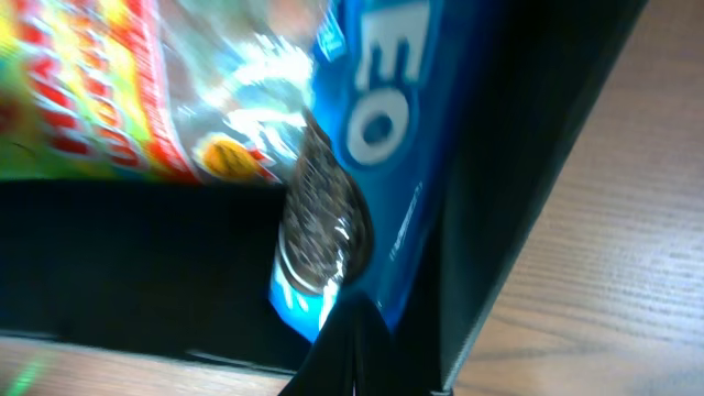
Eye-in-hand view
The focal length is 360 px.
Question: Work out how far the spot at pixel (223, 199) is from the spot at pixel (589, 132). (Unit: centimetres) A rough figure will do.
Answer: Roughly 15 centimetres.

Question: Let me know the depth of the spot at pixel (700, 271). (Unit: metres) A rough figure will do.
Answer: Close to 0.17 metres.

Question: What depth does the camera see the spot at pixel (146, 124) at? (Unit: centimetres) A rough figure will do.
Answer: Maybe 13 centimetres.

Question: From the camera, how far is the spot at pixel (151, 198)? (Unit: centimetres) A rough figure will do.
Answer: It's roughly 15 centimetres from the lens.

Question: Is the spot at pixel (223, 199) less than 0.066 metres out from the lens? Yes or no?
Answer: no

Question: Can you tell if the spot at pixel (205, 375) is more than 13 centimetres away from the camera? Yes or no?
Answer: yes

